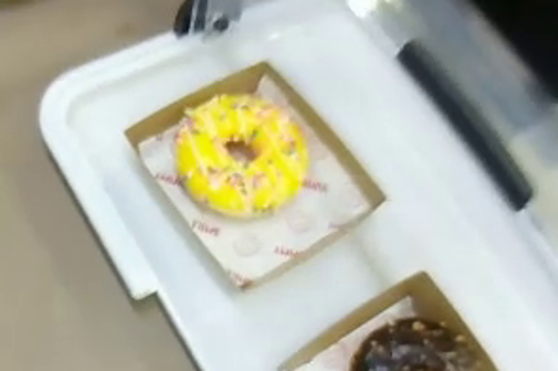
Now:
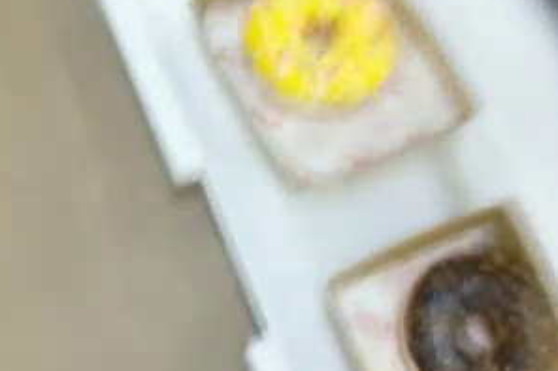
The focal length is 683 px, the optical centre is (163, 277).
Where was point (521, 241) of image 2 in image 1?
[437, 308]
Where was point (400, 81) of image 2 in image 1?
[317, 180]
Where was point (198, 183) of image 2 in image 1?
[155, 293]
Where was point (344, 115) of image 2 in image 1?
[270, 223]
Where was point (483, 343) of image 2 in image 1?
out of view
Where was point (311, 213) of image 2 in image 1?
[254, 313]
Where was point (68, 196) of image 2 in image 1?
[41, 326]
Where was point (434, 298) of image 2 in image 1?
out of view
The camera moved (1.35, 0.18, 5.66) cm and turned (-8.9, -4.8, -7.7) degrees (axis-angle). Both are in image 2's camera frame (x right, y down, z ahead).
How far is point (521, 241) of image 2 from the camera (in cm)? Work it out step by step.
Match in image 1: (437, 308)
Lens distortion: too large to triangulate
Depth ≈ 35.6 cm
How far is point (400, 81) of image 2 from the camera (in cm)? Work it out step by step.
Match in image 1: (317, 180)
Lens distortion: too large to triangulate
Depth ≈ 40.1 cm
